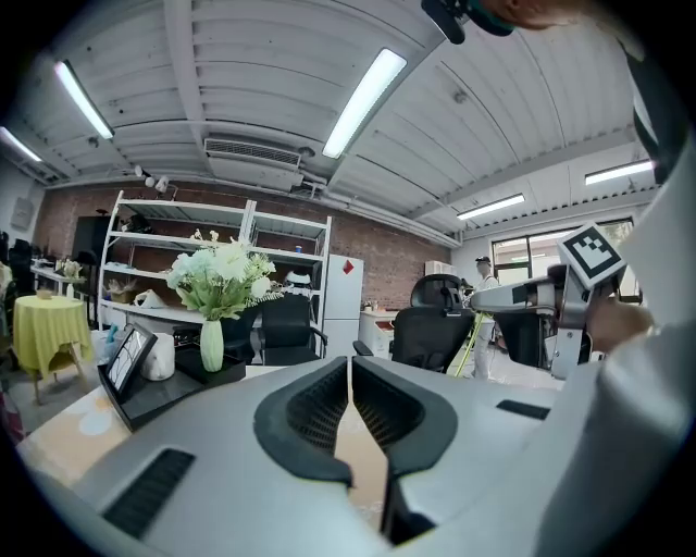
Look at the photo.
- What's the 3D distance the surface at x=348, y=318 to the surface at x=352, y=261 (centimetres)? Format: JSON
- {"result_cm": 76.9}
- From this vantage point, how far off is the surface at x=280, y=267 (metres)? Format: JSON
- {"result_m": 2.325}
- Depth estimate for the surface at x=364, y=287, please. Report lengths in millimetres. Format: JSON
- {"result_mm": 3009}
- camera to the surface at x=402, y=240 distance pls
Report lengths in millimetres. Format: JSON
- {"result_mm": 3507}
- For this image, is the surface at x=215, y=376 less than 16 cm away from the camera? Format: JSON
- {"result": false}
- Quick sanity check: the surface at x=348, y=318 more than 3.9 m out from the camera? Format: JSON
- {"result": false}
